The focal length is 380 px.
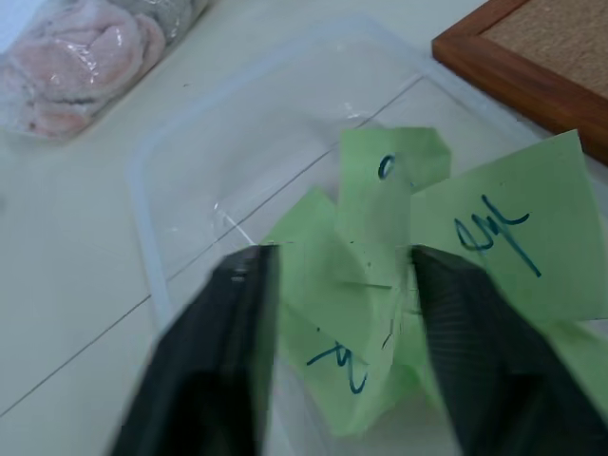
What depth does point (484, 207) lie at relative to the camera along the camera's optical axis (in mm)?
123

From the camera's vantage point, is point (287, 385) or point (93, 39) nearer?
point (287, 385)

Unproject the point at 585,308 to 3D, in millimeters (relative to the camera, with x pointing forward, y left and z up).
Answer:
(95, -73, -20)

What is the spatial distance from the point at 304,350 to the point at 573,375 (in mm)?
104

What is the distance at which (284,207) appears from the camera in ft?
0.691

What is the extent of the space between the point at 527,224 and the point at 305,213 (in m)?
0.094

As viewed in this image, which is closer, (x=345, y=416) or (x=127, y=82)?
(x=345, y=416)

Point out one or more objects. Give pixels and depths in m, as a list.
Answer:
- notes (494,229): 0.119 m

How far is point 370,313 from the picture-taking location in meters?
0.145

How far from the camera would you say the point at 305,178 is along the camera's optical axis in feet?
0.708

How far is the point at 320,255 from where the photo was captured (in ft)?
0.533

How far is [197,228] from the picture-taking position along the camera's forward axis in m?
0.227

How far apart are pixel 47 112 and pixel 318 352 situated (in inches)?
12.41

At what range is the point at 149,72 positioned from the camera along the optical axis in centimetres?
34.6

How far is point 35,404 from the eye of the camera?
207 millimetres

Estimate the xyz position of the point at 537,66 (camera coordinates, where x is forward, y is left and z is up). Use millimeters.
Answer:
(195, -124, 87)

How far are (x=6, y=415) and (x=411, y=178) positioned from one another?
10.06 inches

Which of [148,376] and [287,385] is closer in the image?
[148,376]
